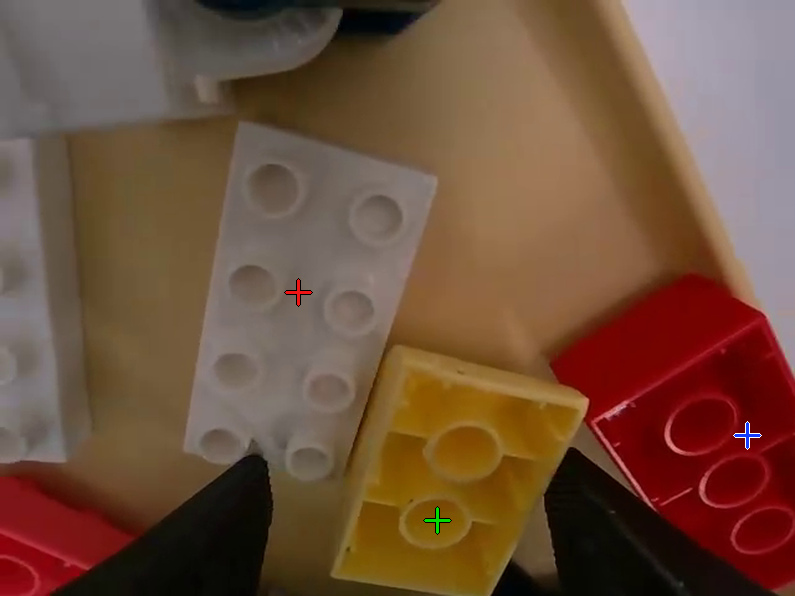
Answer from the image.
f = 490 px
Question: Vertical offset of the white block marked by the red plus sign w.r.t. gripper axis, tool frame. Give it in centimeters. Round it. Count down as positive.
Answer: -4

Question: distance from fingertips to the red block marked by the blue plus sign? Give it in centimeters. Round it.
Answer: 6

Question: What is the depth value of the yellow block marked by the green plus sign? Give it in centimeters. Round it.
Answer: 9

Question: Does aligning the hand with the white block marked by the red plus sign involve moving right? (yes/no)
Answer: No

